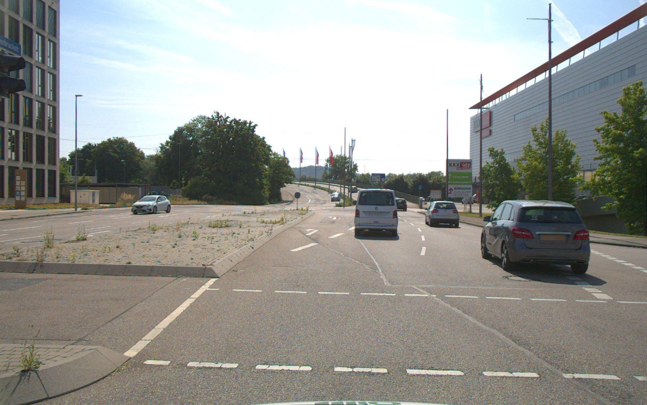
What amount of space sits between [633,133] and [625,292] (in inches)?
932

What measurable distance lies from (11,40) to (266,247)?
9960mm

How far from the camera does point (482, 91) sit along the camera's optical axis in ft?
150

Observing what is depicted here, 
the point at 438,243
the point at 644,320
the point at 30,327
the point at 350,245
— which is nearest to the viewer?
the point at 30,327

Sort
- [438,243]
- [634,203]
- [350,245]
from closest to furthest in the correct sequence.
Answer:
[350,245] < [438,243] < [634,203]

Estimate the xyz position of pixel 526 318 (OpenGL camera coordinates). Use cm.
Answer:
(262, -150, -723)

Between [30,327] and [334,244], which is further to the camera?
[334,244]

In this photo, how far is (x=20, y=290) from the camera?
8285 millimetres

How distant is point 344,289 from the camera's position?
914 cm

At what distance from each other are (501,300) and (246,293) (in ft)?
13.2

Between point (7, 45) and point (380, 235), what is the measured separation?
1739 centimetres

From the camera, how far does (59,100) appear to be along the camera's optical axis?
210ft

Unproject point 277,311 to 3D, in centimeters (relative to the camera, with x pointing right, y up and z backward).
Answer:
(-69, -144, -733)

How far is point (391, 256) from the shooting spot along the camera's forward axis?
14683 millimetres

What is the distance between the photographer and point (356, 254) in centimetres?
1505

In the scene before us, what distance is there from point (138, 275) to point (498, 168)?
48146mm

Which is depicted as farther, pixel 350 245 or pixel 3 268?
pixel 350 245

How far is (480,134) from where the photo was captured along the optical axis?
45.7 meters

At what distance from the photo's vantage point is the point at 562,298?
349 inches

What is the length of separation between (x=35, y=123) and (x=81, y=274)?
184 feet

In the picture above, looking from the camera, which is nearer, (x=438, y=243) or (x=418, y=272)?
(x=418, y=272)

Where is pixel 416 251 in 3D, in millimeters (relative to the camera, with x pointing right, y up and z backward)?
(2623, -1501, -16297)

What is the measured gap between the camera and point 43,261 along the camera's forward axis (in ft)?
35.0
